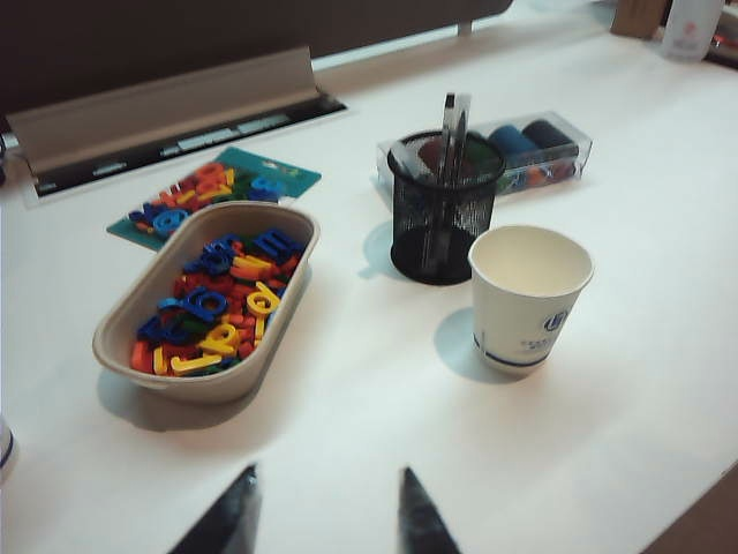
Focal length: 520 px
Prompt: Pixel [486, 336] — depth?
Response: 35.0 centimetres

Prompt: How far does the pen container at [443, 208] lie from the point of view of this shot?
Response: 38.4 centimetres

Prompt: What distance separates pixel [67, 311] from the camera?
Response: 41.9 centimetres

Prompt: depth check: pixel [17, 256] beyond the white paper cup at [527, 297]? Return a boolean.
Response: True

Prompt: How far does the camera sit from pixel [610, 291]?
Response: 42.5 centimetres

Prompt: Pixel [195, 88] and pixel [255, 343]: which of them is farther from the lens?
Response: Pixel [195, 88]

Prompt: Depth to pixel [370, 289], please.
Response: 43.3 centimetres

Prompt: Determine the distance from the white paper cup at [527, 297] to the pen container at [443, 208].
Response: 11.1 centimetres

